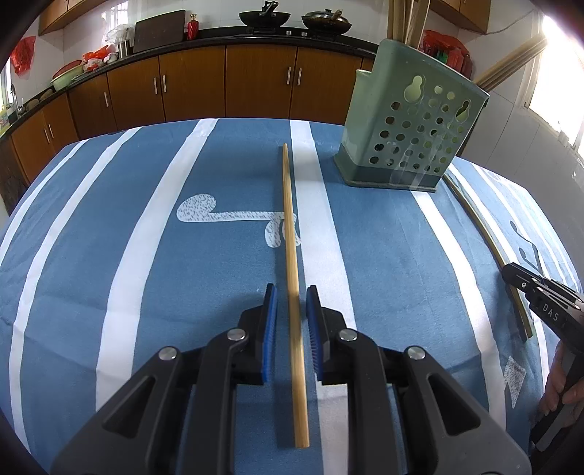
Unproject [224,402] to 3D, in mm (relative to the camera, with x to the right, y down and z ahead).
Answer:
(-18, 45, 48)

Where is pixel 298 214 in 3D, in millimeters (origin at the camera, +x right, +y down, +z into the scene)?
(6, -19, 178)

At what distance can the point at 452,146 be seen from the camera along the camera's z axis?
18.0cm

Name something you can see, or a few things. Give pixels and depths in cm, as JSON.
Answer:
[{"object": "green holder", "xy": [409, 121], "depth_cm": 15.6}]

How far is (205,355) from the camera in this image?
0.065m

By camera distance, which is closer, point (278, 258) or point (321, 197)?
point (278, 258)

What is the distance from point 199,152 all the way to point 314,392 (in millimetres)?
246

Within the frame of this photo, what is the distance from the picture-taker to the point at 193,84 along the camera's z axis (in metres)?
0.938

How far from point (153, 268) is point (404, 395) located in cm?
15.6

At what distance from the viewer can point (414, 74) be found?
0.387ft

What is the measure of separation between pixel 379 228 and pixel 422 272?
5.2cm

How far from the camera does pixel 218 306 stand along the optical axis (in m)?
0.122

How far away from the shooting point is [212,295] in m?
0.126

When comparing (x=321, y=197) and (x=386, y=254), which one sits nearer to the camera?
(x=386, y=254)

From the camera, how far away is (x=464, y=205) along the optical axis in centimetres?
22.9

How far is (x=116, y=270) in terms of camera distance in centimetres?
12.4

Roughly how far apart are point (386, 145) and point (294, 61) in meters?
1.151

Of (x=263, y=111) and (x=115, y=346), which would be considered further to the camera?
(x=263, y=111)
